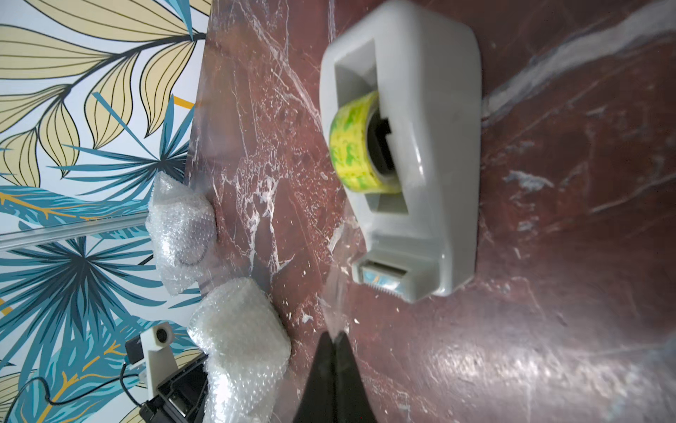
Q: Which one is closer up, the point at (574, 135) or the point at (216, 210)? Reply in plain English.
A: Should be the point at (574, 135).
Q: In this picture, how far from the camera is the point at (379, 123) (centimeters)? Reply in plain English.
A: Looks like 9.2 centimetres.
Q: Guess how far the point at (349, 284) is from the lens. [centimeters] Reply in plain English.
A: Depth: 20.0 centimetres.
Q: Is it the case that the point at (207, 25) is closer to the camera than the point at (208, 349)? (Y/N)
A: N
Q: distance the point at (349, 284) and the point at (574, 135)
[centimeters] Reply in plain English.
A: ~15.9 centimetres
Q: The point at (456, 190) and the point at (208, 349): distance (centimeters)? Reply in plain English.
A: My estimate is 29.1 centimetres.
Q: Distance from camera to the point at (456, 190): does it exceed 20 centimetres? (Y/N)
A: N
